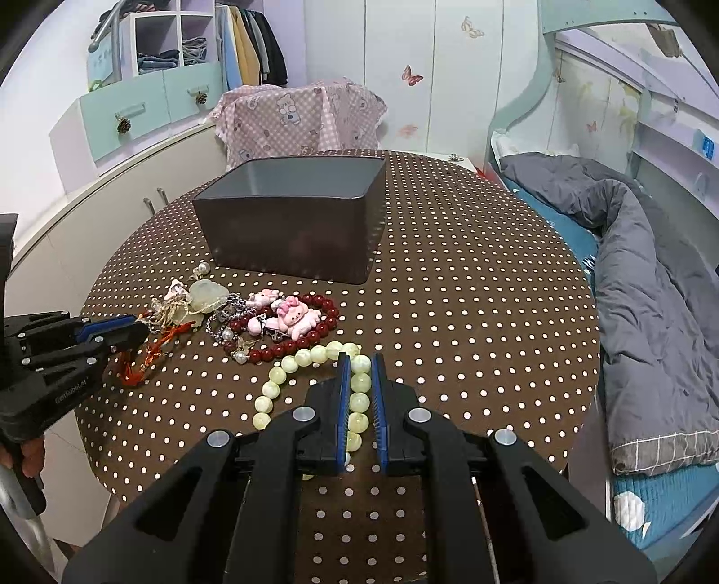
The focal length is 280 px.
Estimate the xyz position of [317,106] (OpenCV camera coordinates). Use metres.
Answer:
(-0.145, -0.670, 0.829)

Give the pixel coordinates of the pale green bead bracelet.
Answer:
(360,381)

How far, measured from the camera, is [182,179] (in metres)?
0.776

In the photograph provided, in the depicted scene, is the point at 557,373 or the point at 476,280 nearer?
the point at 557,373

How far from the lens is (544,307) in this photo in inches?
7.02

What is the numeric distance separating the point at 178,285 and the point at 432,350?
20.3 centimetres

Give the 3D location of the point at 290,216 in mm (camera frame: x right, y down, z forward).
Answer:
(-45, -51, 177)

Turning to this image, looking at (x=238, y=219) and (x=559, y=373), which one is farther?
(x=238, y=219)

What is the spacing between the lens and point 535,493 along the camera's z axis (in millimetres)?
41

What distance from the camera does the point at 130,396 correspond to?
12.8cm

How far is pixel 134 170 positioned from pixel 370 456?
3.023 feet

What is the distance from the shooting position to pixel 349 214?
0.544ft

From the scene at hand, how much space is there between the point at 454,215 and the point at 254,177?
0.204 meters

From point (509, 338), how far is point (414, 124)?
5.386 ft

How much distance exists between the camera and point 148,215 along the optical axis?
66.4 cm

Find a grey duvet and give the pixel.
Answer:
(647,277)

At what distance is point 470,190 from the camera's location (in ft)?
1.097

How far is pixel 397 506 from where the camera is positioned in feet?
0.311

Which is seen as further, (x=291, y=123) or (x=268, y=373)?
(x=291, y=123)
